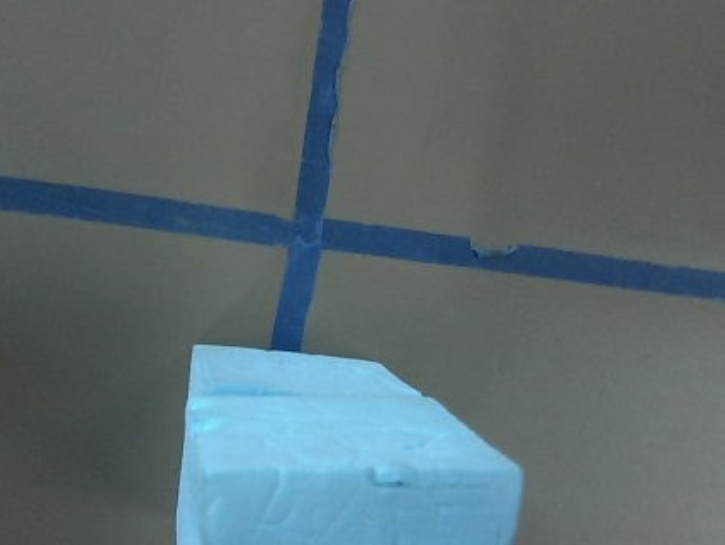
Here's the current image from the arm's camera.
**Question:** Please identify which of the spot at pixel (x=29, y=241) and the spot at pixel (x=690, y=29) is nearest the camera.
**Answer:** the spot at pixel (x=29, y=241)

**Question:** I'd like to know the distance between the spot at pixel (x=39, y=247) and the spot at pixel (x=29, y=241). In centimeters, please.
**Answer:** 0.3 cm

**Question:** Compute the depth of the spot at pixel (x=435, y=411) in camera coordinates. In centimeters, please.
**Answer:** 20.0 cm

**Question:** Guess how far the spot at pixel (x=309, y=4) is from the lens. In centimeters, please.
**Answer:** 24.2 cm

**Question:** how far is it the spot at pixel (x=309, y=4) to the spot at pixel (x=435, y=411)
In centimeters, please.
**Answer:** 12.9 cm

